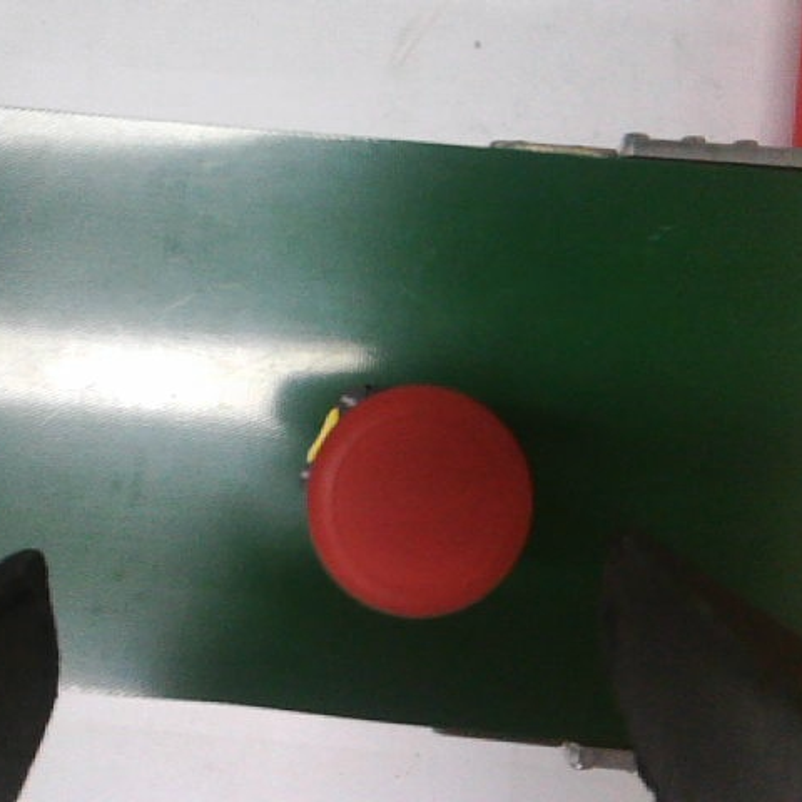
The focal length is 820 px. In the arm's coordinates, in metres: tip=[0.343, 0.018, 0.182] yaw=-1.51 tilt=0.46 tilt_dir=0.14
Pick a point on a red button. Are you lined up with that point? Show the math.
Red button: pixel (420, 493)
Where the gripper would land: (346, 580)
Error right in the image ≈ 0.014 m
Error up in the image ≈ 0.014 m
Image right, in the arm's axes = (cos(yaw), sin(yaw)) = (cos(-1.51), sin(-1.51)) = (0.061, -0.998)
Image up, in the arm's axes = (-sin(yaw), cos(yaw)) = (0.998, 0.061)
Move = error right × image right + error up × image up = 0.014 × (0.061, -0.998) + 0.014 × (0.998, 0.061) = (0.015, -0.013) m
Target = tip + move = (0.343, 0.018) + (0.015, -0.013) = (0.358, 0.005) m
Distance to move = √(0.015² + (-0.013)²) = 0.01985 m
Lined up (within 0.02 m)? 0.01985 < 0.02, so yes
